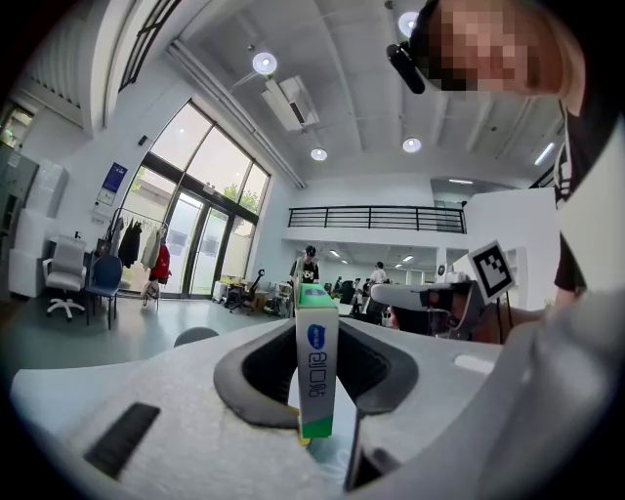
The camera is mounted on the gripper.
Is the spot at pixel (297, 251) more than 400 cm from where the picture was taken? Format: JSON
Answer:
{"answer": true}
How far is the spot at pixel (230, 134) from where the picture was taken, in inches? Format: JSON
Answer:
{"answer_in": 134.5}
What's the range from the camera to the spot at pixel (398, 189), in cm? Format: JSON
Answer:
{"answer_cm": 467.8}
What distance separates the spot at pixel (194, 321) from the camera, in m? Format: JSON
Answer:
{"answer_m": 2.050}
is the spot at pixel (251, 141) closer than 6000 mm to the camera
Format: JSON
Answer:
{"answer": true}
